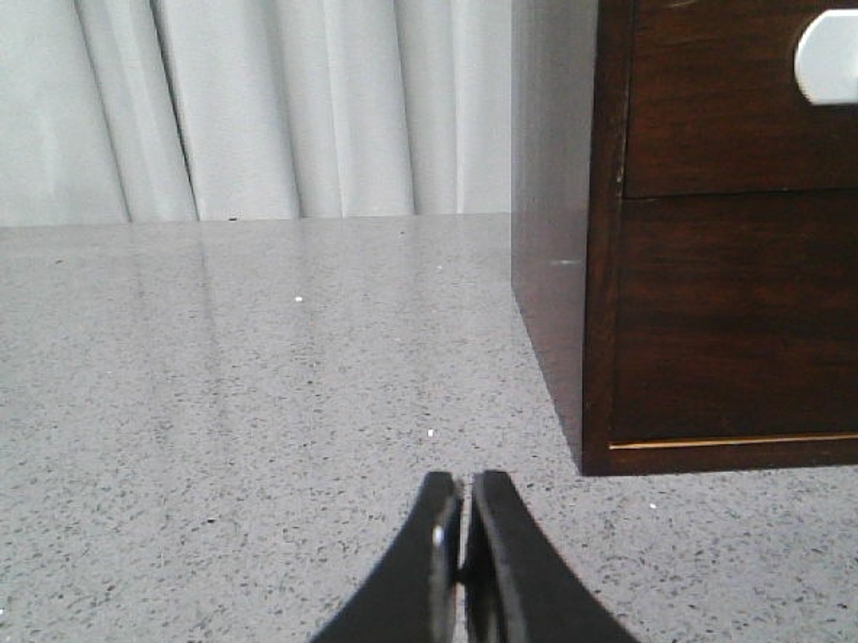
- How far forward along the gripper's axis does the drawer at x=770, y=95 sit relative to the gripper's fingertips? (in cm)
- The approach depth from the fingertips to the drawer at x=770, y=95 is about 16.1 cm.
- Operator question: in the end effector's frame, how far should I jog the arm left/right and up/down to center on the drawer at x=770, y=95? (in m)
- To center the drawer at x=770, y=95 on the tool axis, the gripper moves 0.108 m right and 0.057 m up.
